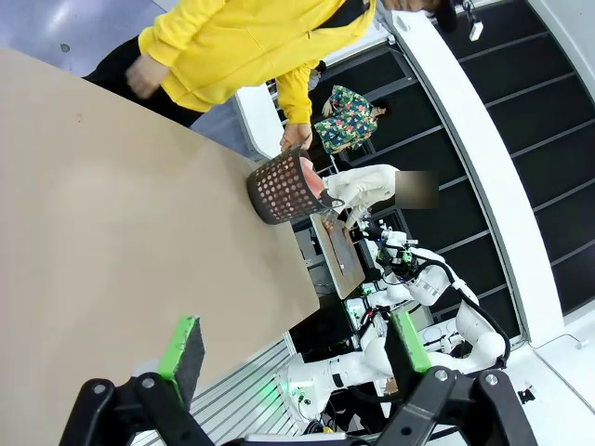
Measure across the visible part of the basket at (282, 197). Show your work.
Physical size ≈ 19.5 cm
Opposite edges: (269, 161), (295, 217)
Size in pixels = √((295 − 269)² + (217 − 161)²) = 62 px
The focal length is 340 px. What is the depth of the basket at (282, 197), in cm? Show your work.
Distance from the camera = focal length × physical size / size in pixels = 340 × 19.5 / 62 = 106.9 cm
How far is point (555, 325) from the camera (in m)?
3.685
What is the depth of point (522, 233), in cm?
399.6
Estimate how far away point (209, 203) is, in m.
0.800
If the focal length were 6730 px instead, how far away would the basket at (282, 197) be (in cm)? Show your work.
Distance from the camera = focal length × physical size / size in pixels = 6730 × 19.5 / 62 = 2116.7 cm
